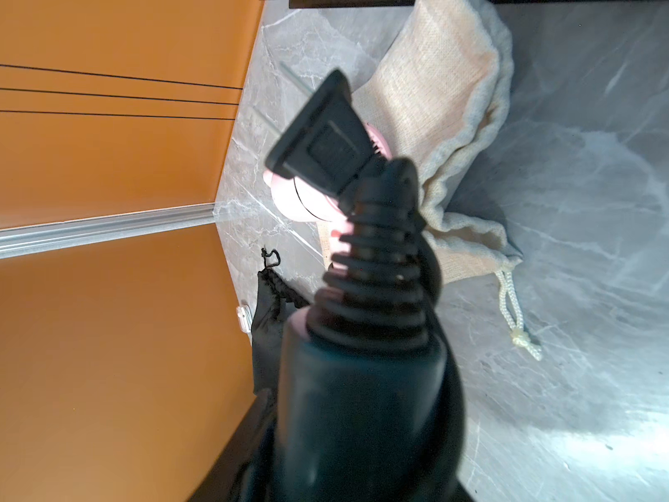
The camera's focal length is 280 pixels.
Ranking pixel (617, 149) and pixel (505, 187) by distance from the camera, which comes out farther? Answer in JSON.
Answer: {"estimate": "pixel (505, 187)"}
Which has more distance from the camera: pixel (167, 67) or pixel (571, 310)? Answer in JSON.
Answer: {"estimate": "pixel (167, 67)"}
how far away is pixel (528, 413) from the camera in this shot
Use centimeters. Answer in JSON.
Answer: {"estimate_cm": 18.4}
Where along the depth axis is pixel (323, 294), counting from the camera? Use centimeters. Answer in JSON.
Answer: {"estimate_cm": 6.5}
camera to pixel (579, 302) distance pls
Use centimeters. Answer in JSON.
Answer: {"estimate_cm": 15.0}
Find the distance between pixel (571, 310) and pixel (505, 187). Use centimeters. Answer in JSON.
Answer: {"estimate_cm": 7.2}
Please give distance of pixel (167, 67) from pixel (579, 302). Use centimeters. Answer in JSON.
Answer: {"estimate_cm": 53.9}
